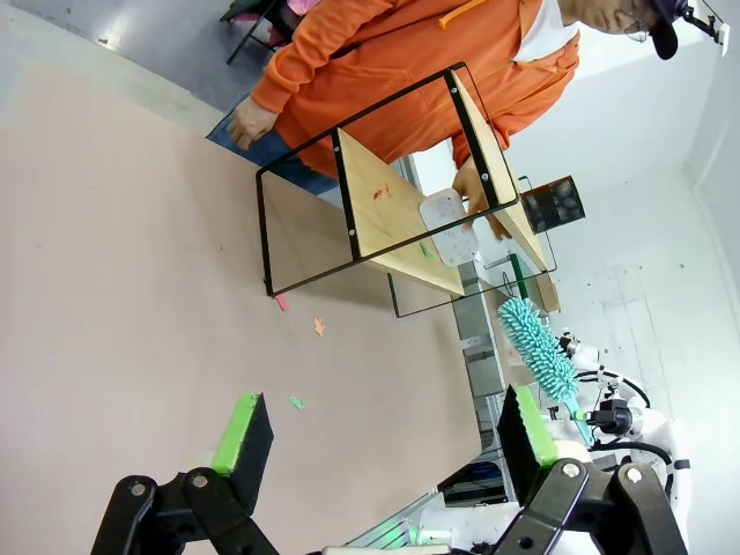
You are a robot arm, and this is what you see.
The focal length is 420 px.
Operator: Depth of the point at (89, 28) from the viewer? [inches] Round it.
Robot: 41 in
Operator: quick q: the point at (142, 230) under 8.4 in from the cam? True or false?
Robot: false
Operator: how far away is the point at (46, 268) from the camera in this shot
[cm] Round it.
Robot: 29 cm
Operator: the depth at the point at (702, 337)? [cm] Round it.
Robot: 218 cm
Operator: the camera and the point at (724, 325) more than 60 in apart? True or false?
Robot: true
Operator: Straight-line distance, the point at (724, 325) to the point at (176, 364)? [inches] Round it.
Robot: 120 in
